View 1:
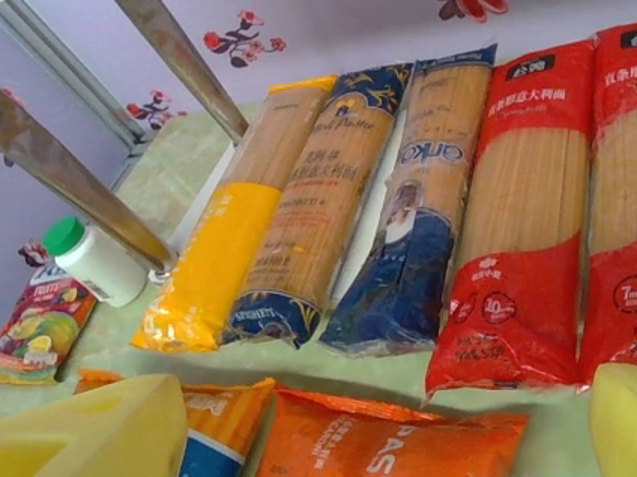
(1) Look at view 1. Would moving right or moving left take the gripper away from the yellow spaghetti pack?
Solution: Right
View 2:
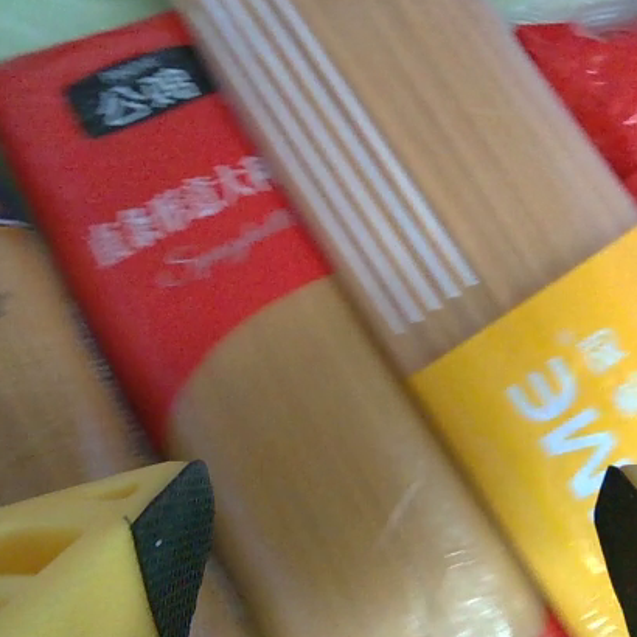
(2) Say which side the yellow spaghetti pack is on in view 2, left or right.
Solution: Right
